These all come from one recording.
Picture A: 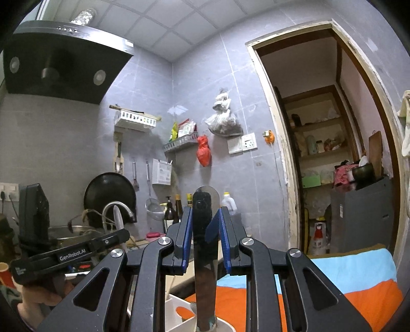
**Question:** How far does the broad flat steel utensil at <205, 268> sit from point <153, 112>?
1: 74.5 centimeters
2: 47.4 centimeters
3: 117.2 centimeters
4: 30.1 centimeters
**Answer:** 3: 117.2 centimeters

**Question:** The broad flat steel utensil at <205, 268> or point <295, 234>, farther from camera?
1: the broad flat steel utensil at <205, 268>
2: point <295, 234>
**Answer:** 2: point <295, 234>

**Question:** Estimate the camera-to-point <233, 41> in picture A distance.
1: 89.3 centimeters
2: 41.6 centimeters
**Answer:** 1: 89.3 centimeters

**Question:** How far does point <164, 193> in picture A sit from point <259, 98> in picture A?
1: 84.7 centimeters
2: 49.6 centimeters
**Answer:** 1: 84.7 centimeters

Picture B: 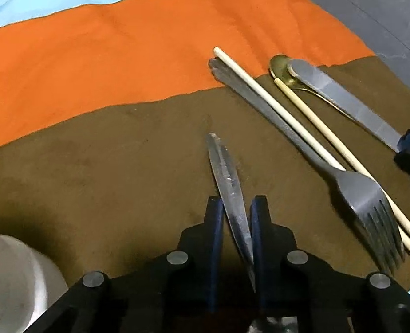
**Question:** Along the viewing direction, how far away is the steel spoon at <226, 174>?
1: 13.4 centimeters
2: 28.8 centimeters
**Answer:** 1: 13.4 centimeters

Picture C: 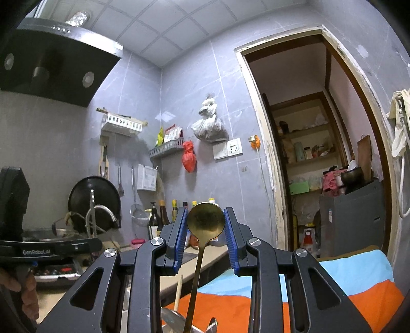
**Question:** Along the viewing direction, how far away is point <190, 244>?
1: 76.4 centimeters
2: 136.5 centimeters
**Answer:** 1: 76.4 centimeters

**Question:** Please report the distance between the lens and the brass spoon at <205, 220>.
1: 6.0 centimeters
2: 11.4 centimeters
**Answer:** 2: 11.4 centimeters

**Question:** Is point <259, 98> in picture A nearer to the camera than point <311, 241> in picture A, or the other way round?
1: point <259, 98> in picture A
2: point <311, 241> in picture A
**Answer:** 1: point <259, 98> in picture A

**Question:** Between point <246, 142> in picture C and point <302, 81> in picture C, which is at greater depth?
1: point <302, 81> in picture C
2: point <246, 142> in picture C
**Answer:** 1: point <302, 81> in picture C

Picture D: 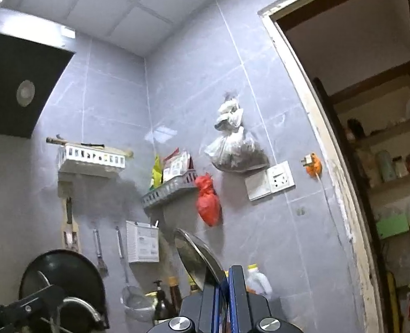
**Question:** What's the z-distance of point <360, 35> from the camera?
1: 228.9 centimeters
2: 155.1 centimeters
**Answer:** 2: 155.1 centimeters

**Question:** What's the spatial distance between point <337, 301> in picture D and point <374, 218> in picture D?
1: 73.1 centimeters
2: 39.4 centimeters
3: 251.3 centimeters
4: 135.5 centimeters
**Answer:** 4: 135.5 centimeters

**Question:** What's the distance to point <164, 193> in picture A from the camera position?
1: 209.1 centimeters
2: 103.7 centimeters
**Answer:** 2: 103.7 centimeters

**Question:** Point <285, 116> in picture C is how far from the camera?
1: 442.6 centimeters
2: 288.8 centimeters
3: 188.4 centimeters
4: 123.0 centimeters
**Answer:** 3: 188.4 centimeters

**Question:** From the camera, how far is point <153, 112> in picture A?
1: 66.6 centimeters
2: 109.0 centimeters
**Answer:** 2: 109.0 centimeters

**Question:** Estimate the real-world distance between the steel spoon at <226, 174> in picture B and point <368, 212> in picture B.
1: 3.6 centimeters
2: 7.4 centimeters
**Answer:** 2: 7.4 centimeters

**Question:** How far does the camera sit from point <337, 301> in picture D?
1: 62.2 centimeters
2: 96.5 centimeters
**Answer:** 1: 62.2 centimeters

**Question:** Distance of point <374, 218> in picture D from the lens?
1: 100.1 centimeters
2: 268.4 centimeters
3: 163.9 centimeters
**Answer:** 3: 163.9 centimeters

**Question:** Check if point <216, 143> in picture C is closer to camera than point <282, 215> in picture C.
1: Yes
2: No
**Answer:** 2: No

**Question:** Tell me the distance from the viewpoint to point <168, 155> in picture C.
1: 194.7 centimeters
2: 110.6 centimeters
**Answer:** 2: 110.6 centimeters

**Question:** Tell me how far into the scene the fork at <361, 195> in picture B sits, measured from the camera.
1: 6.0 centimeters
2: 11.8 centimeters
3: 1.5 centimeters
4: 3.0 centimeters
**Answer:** 2: 11.8 centimeters

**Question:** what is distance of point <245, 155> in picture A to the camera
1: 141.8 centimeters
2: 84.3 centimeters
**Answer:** 2: 84.3 centimeters

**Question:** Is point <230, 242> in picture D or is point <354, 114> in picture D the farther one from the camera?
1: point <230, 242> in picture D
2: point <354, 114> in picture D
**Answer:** 2: point <354, 114> in picture D

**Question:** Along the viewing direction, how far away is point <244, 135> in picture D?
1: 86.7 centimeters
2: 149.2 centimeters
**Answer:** 1: 86.7 centimeters

